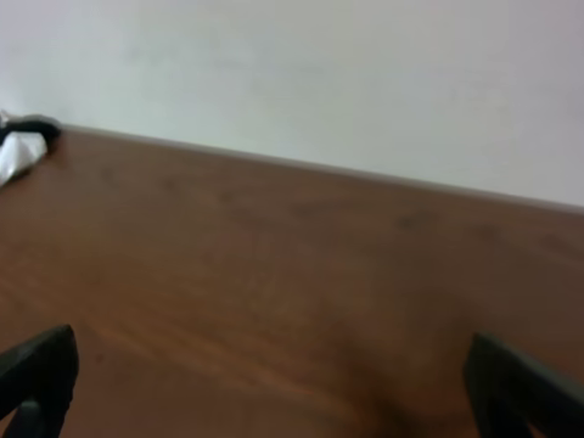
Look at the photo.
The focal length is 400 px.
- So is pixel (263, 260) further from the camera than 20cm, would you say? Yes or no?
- Yes
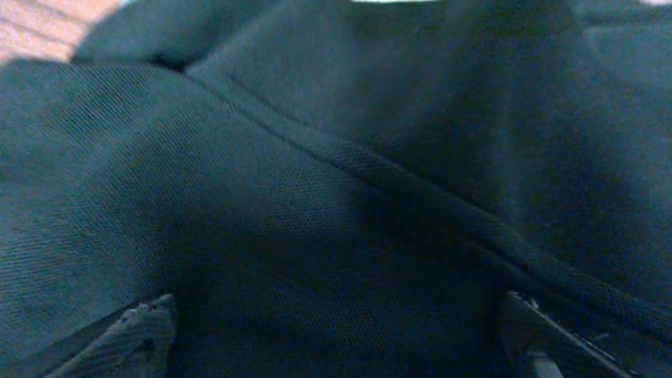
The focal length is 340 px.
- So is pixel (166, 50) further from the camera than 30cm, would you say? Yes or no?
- No
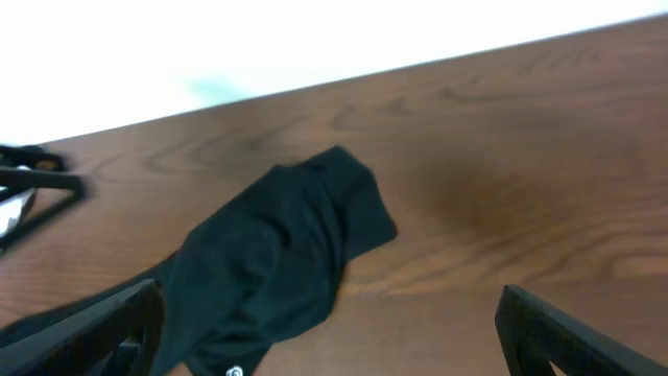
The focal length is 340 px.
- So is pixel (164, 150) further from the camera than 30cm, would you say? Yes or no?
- Yes
